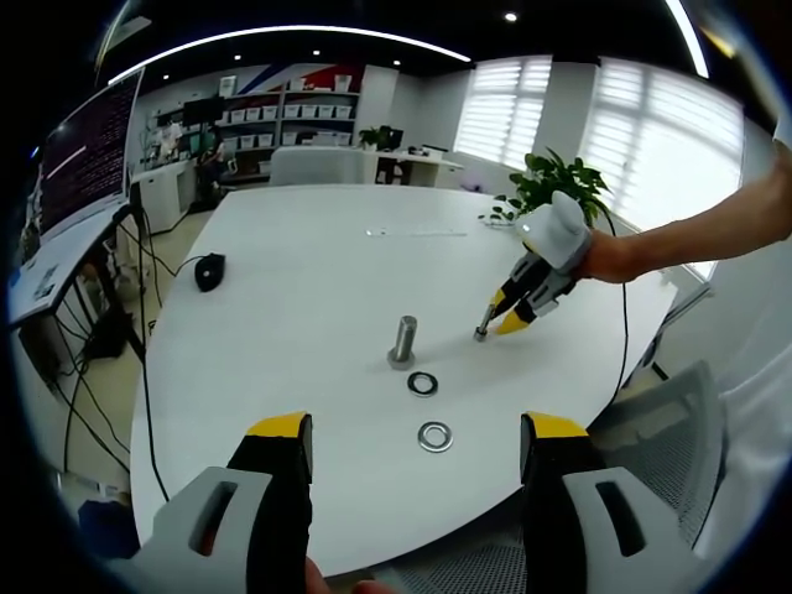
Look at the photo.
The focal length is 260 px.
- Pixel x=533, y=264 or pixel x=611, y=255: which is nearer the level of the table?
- Pixel x=533, y=264.
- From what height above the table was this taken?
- 0.249 metres.
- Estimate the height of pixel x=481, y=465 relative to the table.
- 0.000 metres.
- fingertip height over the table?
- 0.135 metres.
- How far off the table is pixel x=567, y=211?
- 0.220 metres.
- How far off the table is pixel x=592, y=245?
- 0.192 metres.
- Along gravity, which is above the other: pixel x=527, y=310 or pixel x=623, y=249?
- Pixel x=623, y=249.
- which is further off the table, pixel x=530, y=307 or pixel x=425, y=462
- Pixel x=530, y=307.
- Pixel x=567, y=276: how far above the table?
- 0.146 metres.
